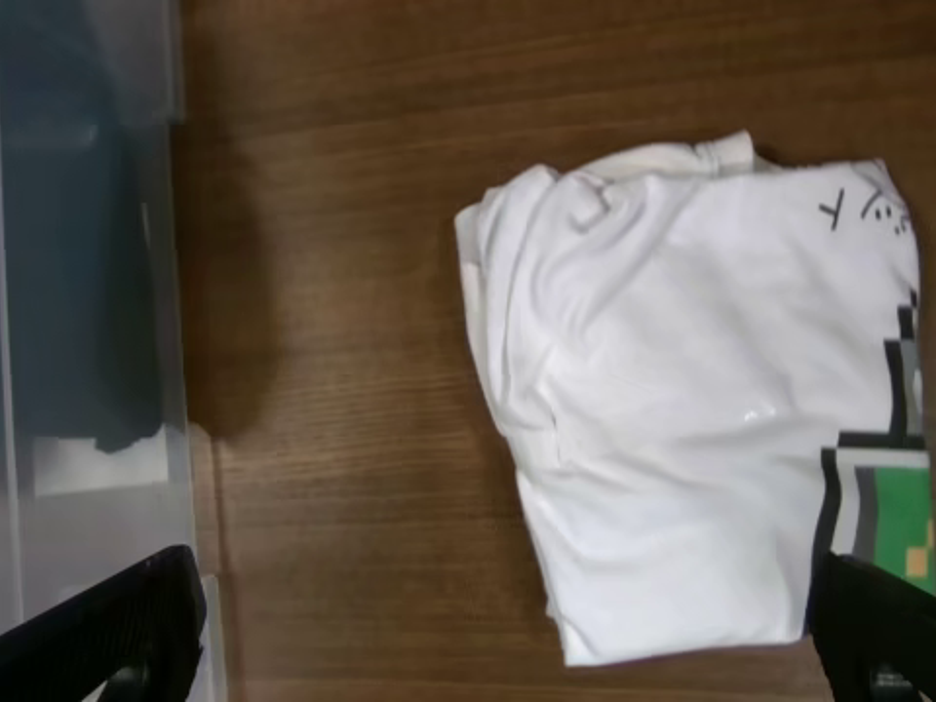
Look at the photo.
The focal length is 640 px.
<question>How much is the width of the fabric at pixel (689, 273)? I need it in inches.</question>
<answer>approximately 5.8 in</answer>
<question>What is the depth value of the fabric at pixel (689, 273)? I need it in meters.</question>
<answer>approximately 0.221 m</answer>
